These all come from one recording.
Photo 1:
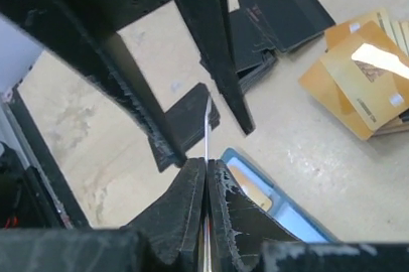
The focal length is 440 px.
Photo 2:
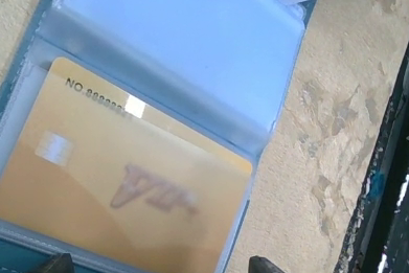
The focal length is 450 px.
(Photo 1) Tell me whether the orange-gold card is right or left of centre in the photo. Right.
